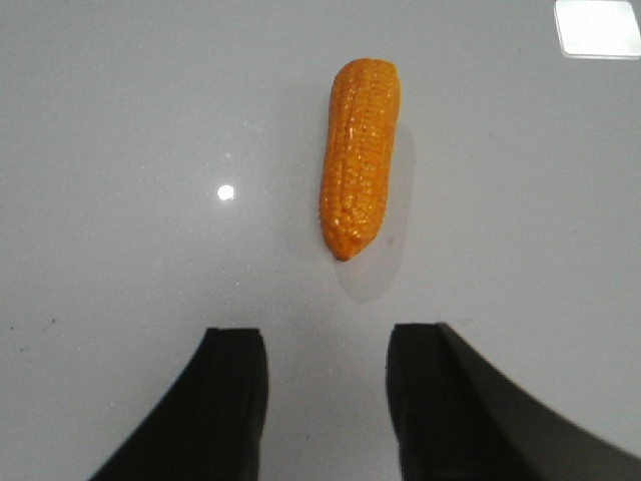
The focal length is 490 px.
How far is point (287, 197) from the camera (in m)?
0.315
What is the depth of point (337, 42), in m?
0.377
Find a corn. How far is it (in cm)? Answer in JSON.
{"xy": [366, 90], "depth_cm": 29.6}
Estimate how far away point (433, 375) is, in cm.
9.4
